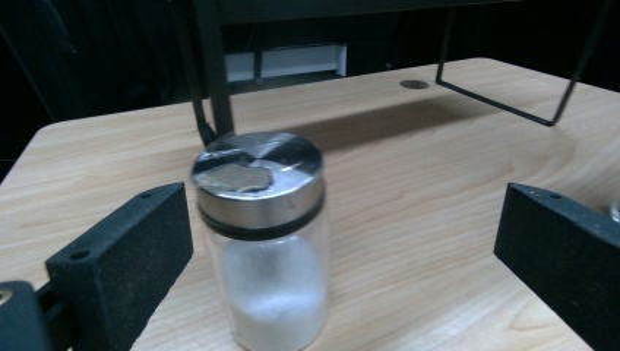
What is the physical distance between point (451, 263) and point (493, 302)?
30mm

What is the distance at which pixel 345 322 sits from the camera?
16.4cm

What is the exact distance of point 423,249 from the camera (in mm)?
206

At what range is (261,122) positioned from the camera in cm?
36.9

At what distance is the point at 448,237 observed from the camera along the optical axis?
0.703 feet

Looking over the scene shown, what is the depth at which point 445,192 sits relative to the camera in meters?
0.257

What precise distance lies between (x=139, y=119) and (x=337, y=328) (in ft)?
1.126

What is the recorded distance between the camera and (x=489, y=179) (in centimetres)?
27.3

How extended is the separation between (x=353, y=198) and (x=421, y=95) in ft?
0.877

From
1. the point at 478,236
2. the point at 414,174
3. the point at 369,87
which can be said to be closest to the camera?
the point at 478,236

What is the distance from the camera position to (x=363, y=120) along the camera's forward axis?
374 mm

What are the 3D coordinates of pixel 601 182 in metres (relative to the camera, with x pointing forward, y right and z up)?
(0.269, 0.249, -0.005)

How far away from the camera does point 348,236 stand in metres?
0.216

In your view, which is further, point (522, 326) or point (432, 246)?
point (432, 246)

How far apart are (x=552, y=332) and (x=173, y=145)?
0.331 metres

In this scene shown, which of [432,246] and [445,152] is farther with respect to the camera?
[445,152]

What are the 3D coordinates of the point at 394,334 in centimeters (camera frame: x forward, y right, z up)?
(15.8, 4.2, -7.9)

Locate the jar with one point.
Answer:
[259, 242]
